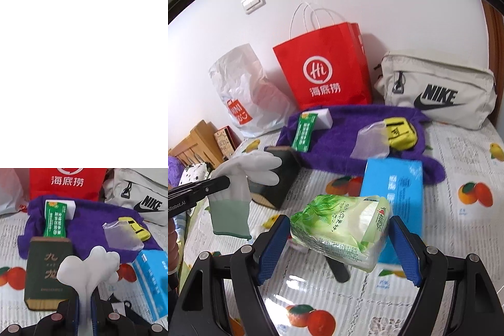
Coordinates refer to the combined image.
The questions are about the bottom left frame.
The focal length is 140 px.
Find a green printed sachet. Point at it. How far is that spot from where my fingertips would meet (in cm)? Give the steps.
Where the fingertips would meet: pixel (83, 290), depth ≈ 13.1 cm
Green printed sachet: pixel (54, 223), depth ≈ 32.4 cm
Ahead = object depth - fingertip depth = 32.4 - 13.1 = 19.3 cm
Right of the fingertips ≈ -7.1 cm
Down from the fingertips ≈ -10.8 cm
Total distance = sqrt(ahead^2 + right^2 + down^2) = sqrt(19.3^2 + (-7.1)^2 + (-10.8)^2) = 23.2 cm
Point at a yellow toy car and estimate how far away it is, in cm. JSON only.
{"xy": [138, 228], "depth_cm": 39.9}
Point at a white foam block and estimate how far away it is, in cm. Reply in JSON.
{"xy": [70, 209], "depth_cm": 36.0}
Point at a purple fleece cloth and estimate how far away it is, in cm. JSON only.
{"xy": [86, 219], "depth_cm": 41.2}
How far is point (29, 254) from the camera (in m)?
0.219
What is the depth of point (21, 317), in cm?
20.4
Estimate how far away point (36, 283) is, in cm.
18.8
